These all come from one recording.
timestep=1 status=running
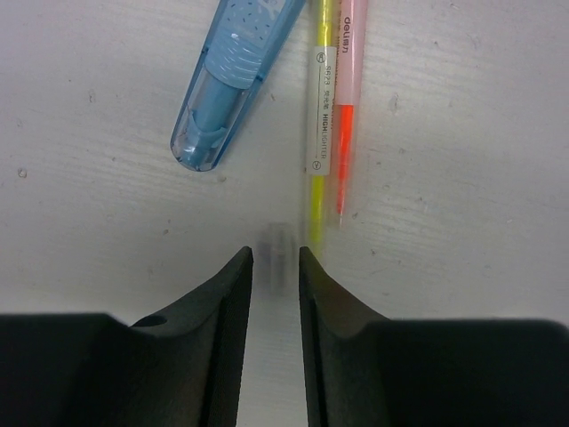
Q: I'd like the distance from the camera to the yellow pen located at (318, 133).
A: 0.141 m
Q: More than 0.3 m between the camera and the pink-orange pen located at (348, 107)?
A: no
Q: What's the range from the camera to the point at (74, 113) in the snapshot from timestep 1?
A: 0.141 m
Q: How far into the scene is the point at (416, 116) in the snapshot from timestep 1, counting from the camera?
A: 0.142 m
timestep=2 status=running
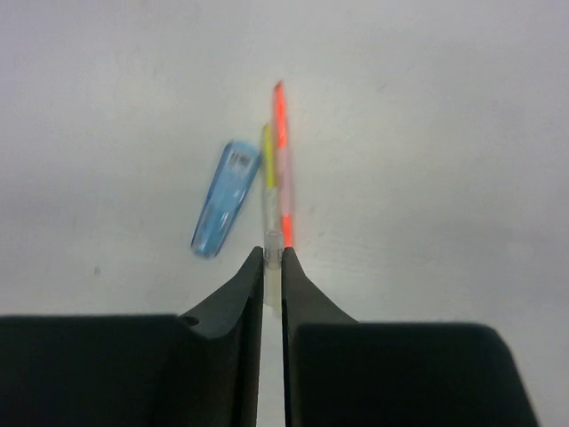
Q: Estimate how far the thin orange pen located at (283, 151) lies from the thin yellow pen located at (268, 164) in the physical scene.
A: 0.014 m
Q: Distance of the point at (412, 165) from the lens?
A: 0.271 m
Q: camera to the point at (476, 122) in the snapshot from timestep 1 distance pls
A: 0.143 m
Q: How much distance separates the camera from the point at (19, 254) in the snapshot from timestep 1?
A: 0.160 m
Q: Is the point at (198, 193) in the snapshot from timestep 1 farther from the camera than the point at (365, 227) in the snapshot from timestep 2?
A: no
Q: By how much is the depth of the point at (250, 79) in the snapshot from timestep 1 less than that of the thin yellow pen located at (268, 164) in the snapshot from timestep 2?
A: 0.124 m
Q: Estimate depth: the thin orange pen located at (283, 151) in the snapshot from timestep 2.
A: 0.250 m
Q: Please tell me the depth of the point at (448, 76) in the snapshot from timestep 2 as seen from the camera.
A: 0.268 m
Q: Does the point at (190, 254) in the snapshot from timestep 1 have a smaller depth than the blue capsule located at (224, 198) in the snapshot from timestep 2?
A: yes
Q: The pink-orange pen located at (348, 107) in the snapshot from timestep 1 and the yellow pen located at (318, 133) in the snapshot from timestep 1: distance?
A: 0.016 m
